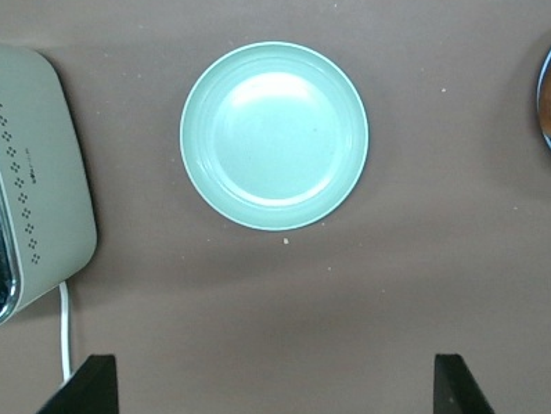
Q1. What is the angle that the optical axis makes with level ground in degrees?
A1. 79 deg.

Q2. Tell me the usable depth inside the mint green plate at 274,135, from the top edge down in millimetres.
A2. 15 mm.

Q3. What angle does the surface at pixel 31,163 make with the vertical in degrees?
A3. 1 deg.

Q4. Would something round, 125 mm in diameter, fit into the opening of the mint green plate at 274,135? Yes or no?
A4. Yes.

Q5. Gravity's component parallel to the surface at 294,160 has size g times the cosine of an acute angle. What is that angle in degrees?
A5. 88 deg.

